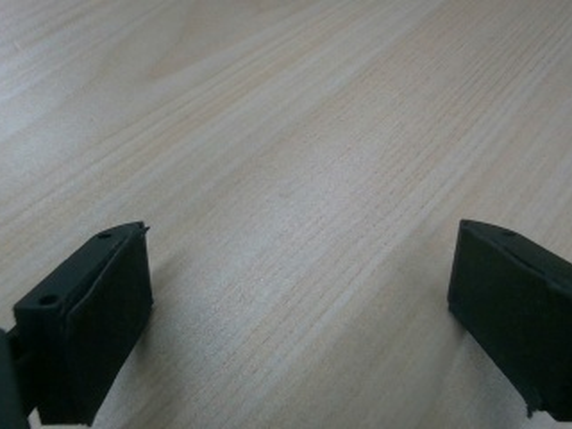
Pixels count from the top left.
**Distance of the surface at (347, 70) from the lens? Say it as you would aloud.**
fifteen centimetres

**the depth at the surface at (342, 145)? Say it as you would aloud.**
thirteen centimetres

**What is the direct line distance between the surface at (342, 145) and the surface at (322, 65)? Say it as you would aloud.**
four centimetres

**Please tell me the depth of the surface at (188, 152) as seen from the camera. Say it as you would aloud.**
thirteen centimetres

